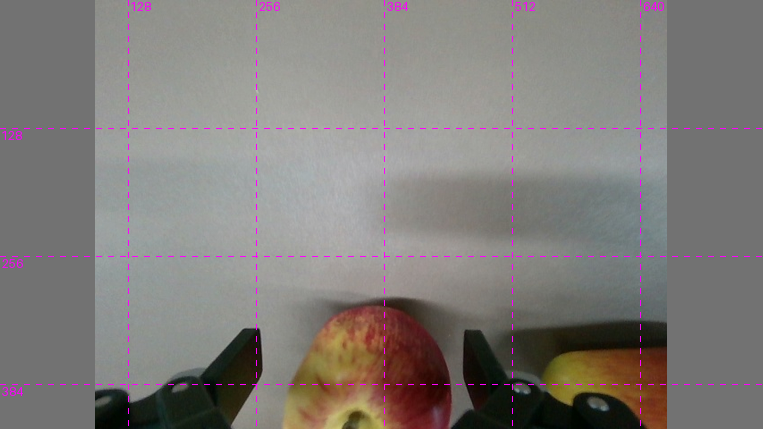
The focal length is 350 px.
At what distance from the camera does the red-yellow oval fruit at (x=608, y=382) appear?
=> The camera is 13.4 centimeters from the red-yellow oval fruit at (x=608, y=382).
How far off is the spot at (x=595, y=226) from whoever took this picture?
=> Its depth is about 16.7 centimeters.
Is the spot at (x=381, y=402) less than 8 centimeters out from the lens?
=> no
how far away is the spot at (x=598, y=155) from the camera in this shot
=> Somewhere near 16.6 centimeters.
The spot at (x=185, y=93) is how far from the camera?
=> Roughly 20.3 centimeters from the viewpoint.
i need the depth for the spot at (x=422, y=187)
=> Close to 18.1 centimeters.
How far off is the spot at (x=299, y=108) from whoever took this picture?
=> Its depth is about 19.1 centimeters.
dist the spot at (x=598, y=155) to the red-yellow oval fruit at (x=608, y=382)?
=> I'd say 10.1 centimeters.
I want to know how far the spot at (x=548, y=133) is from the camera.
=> It's 17.0 centimeters away.
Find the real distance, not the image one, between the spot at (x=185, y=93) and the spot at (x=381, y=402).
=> roughly 19.9 centimeters
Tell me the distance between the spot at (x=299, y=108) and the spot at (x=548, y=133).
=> My estimate is 13.1 centimeters.
